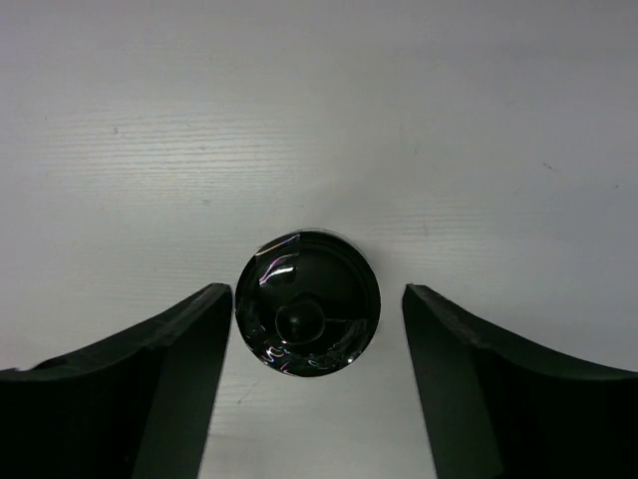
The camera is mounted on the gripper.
Range to the black cap near (307, 302)?
1) 557 millimeters 2) 128 millimeters 3) 267 millimeters
Answer:
2
Would you say point (127, 343) sits under 53 millimeters away from the camera?
1) Yes 2) No
Answer:
2
Can you estimate how far the black cap near (307, 302) is from point (127, 343)?
1) 29 millimeters 2) 57 millimeters
Answer:
2
Point (469, 303) — depth?
1) 64 millimeters 2) 129 millimeters 3) 263 millimeters
Answer:
3
Need depth of point (182, 43) from the camera.
1) 553 millimeters 2) 275 millimeters
Answer:
2
Camera distance of point (611, 202)?
1) 257 millimeters 2) 81 millimeters 3) 144 millimeters 4) 458 millimeters
Answer:
1
